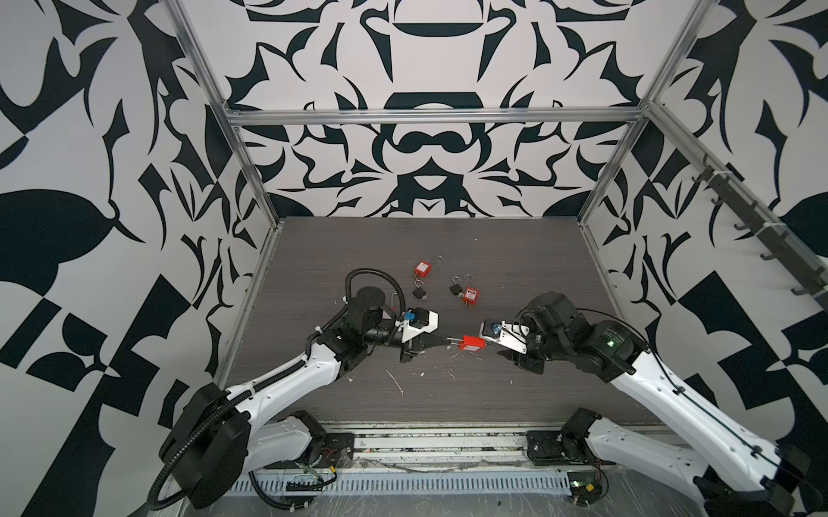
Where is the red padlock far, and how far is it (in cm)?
(422, 268), 108.1 cm
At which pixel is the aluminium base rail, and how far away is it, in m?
(427, 444), 0.776 m
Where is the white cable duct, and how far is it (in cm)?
(439, 482), 71.8 cm
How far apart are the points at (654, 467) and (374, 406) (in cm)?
57.4
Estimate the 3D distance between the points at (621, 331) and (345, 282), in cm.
45.0
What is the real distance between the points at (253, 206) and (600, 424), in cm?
119.5
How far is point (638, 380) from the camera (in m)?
0.456
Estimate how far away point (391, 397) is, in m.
0.848
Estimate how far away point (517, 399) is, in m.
0.845
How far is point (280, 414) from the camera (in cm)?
50.0
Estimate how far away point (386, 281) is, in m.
0.567
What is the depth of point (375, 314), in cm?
61.9
